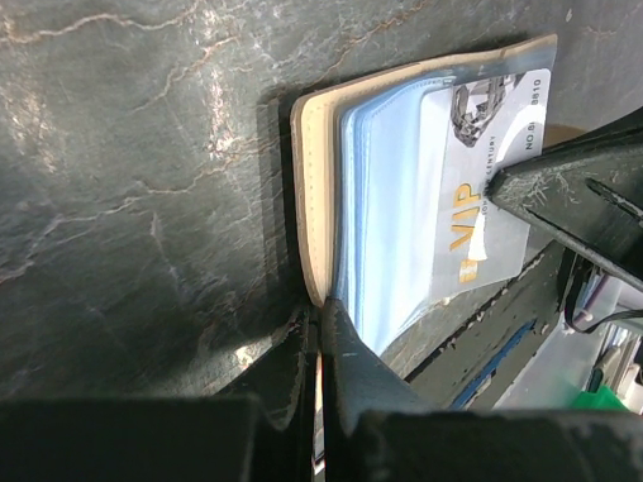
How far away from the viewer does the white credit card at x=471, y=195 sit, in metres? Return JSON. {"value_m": 0.183}
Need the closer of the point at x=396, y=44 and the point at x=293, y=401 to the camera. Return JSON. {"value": "point at x=293, y=401"}
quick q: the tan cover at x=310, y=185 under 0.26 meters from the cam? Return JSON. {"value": true}
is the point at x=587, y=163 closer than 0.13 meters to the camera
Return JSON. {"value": false}
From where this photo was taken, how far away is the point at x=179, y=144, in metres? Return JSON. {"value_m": 0.101}
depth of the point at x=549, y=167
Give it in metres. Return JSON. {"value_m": 0.178}
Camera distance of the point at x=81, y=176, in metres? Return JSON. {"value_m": 0.088}
